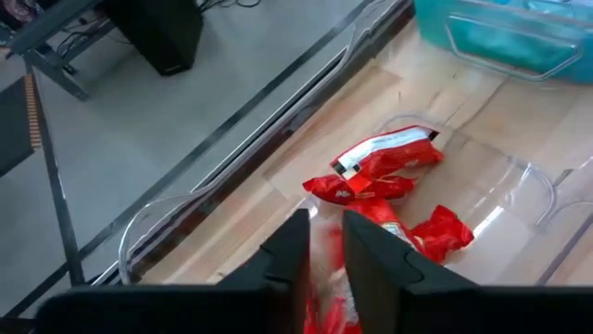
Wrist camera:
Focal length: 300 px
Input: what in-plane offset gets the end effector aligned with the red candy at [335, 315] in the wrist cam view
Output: right by 1.3 cm, then down by 9.4 cm
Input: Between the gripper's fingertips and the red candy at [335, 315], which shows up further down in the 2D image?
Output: the red candy at [335, 315]
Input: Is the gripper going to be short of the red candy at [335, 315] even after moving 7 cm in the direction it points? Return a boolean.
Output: false
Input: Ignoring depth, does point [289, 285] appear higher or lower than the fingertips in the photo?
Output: lower
